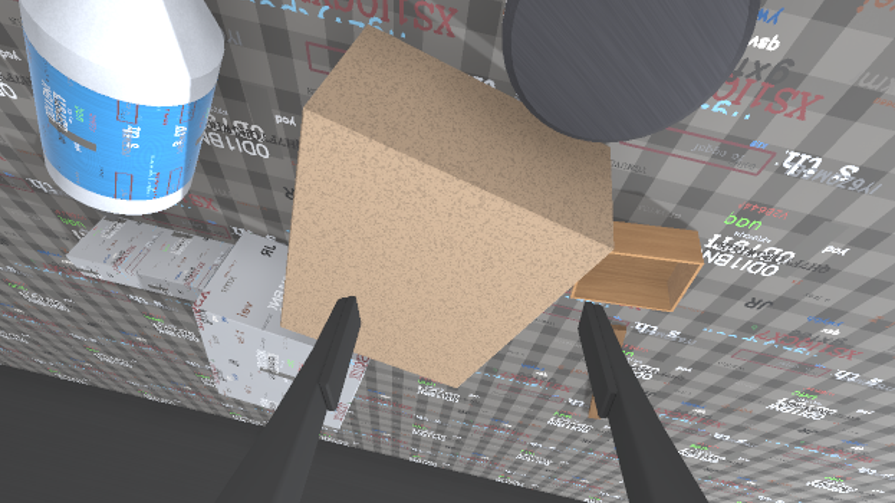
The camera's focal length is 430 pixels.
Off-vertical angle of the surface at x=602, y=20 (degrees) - 90 degrees
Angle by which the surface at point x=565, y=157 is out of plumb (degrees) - 0 degrees
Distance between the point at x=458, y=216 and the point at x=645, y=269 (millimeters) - 162 millimetres
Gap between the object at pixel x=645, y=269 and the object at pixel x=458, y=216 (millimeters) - 18 millimetres
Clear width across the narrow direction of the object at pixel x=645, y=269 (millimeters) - 46 millimetres
